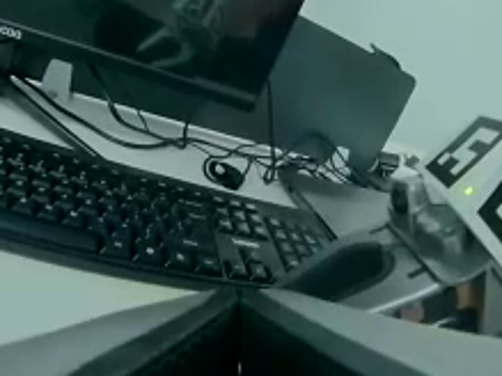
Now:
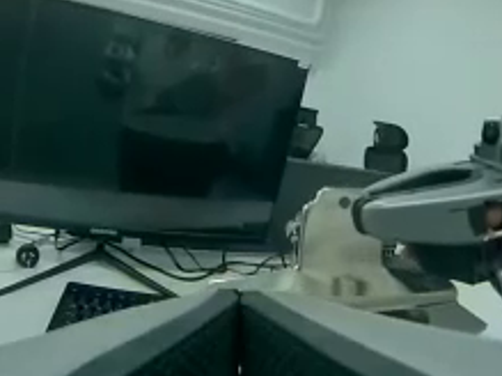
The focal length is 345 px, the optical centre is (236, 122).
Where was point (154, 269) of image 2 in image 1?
[81, 122]
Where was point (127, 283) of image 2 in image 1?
[29, 127]
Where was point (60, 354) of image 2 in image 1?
on the gripper
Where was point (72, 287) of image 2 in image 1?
out of view
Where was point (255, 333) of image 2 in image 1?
on the gripper
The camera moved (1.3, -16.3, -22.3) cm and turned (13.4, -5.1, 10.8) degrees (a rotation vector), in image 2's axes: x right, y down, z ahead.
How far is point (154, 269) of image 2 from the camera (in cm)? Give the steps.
In image 1: (81, 122)
Lens distortion: too large to triangulate
Depth by eye: about 66.3 cm
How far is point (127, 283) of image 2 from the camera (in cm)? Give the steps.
In image 1: (29, 127)
Lens distortion: too large to triangulate
Depth by eye: about 57.9 cm
